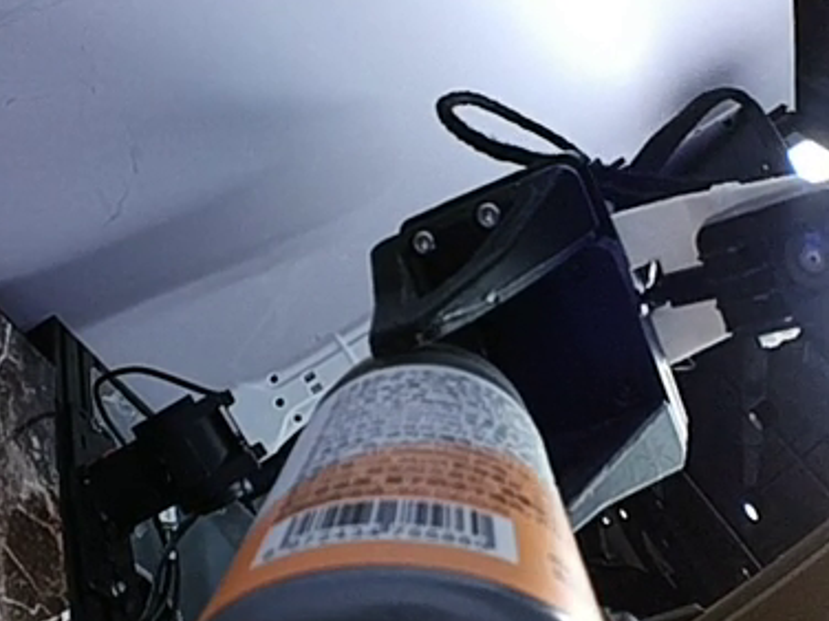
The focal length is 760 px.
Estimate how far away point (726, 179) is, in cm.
25.7
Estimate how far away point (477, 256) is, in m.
0.174
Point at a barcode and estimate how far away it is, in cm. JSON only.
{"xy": [433, 523], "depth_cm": 7.6}
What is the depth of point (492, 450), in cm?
9.9
